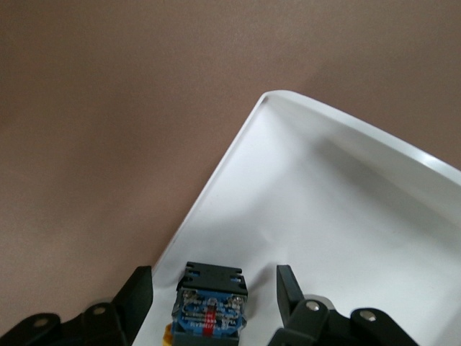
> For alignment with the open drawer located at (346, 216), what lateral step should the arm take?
78 mm to the right
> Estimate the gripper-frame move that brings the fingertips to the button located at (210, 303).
0 mm to the left; 1 mm down; 27 mm back
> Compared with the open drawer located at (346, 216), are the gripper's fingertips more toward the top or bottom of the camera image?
bottom
